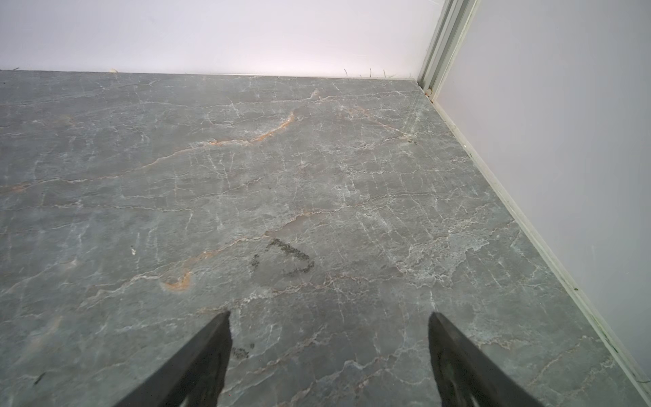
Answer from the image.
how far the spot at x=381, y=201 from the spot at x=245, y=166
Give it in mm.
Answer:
~144 mm
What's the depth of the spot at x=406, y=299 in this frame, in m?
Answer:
~0.172 m
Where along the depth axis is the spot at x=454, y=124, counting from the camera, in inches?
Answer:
~15.2 in
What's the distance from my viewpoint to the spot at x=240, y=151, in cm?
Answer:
~25.1 cm
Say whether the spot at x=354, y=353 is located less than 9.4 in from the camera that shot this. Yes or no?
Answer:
yes
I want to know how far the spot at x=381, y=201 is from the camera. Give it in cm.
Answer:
~22.6 cm
